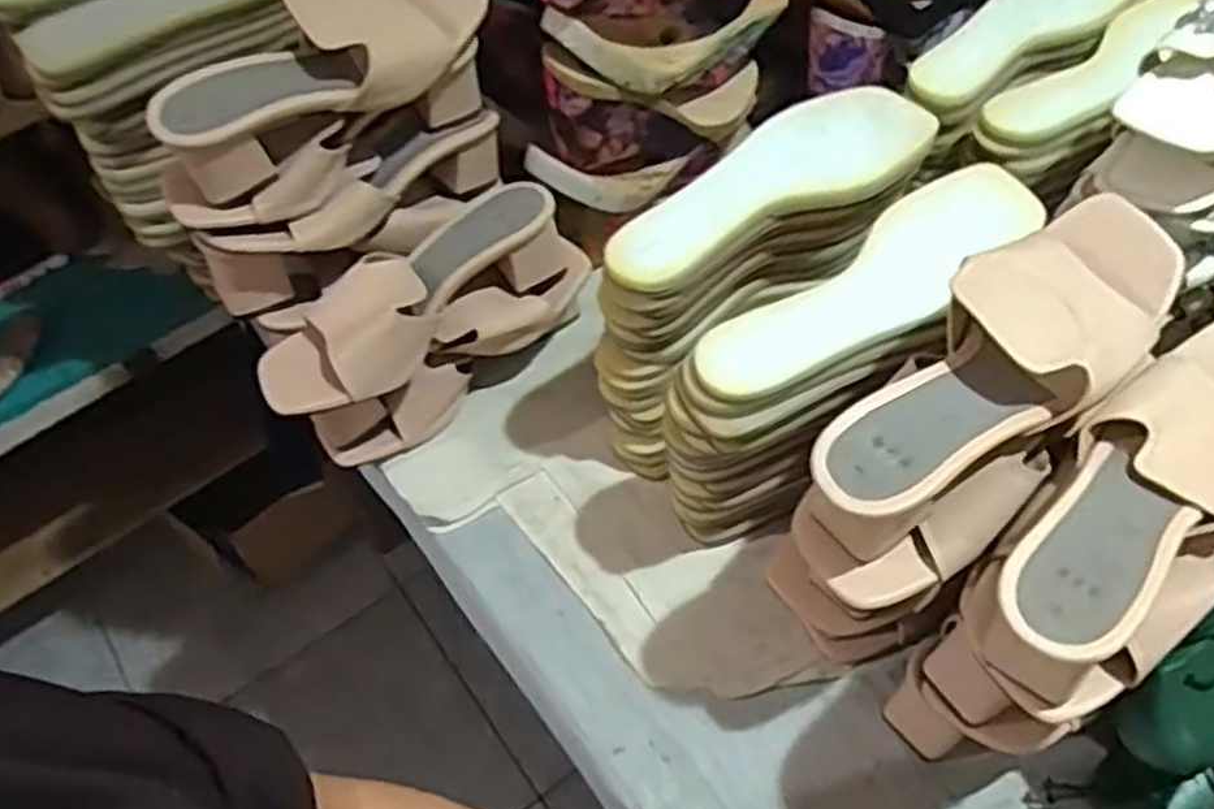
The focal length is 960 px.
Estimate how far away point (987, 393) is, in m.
0.450
